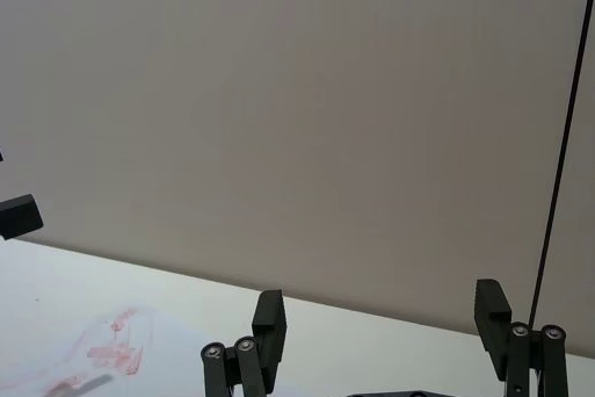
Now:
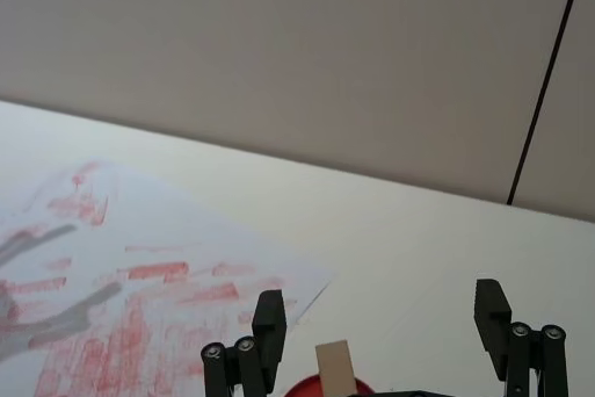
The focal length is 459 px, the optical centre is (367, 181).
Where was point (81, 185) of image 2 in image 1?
[119, 331]
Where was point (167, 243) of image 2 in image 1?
[196, 393]
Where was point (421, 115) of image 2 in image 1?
[436, 261]
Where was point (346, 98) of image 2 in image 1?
[365, 245]
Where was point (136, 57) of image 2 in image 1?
[177, 209]
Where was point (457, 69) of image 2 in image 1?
[466, 220]
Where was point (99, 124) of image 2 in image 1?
[138, 269]
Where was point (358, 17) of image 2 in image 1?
[375, 178]
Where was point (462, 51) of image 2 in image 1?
[469, 205]
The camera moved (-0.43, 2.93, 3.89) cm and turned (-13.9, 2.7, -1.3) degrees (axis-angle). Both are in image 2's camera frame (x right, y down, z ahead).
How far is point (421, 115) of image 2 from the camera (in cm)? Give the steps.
In image 1: (436, 261)
Lens distortion: small
Corrected for the turn = (436, 261) rotated by (13.9, -2.7, 1.3) degrees = (413, 150)
Parallax in y = 150 - 115 = 35 px
Pixels from centre = 150 - 181 = -31 px
Depth = (focal length * move down - pixels from centre * move ahead) / parallax = (459 * 2.93 - (-31) * 3.89) / 35 = (1344.87 - (-120.59)) / 35 = 1465.46 / 35 = 41.9 cm
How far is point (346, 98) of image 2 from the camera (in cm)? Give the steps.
In image 1: (365, 245)
Lens distortion: small
Corrected for the turn = (365, 245) rotated by (13.9, -2.7, 1.3) degrees = (343, 133)
Parallax in y = 133 - 98 = 35 px
Pixels from centre = 133 - 181 = -48 px
Depth = (focal length * move down - pixels from centre * move ahead) / parallax = (459 * 2.93 - (-48) * 3.89) / 35 = (1344.87 - (-186.72)) / 35 = 1531.59 / 35 = 43.8 cm
